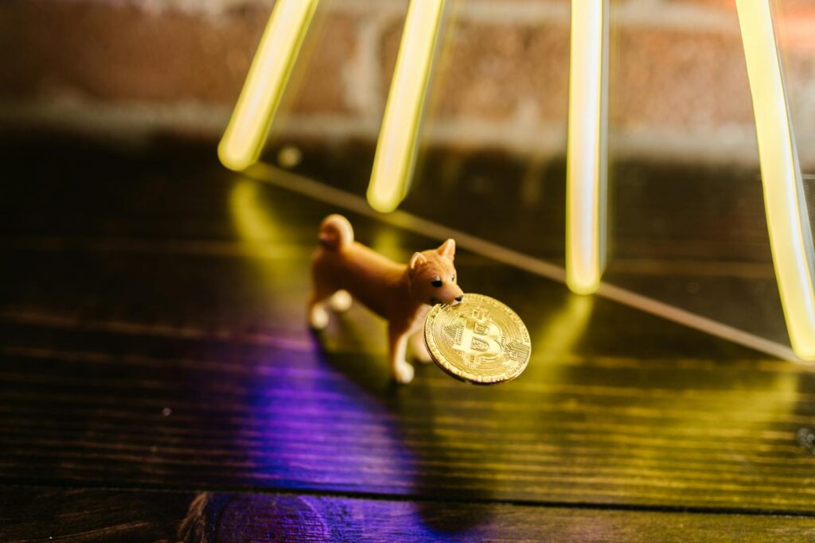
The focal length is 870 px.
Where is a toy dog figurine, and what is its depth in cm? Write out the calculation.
Position in the image: (381, 288)
Edge pixels: (314, 256), (456, 303)
Span in the image = √((456 − 314)² + (303 − 256)²) = 150 px
Actual span ≈ 5.8 cm
Distance from the camera = focal length × actual span ÷ span in the image = 870 × 5.8 ÷ 150 = 33.6 cm
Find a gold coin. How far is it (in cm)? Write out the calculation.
Position in the image: (477, 340)
Edge pixels: (425, 323), (529, 355)
Span in the image = √((529 − 425)² + (355 − 323)²) = 109 px
Actual span ≈ 3.8 cm
Distance from the camera = focal length × actual span ÷ span in the image = 870 × 3.8 ÷ 109 = 30.3 cm
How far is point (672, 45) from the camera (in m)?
0.468
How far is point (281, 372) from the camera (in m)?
0.361
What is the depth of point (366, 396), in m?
0.352
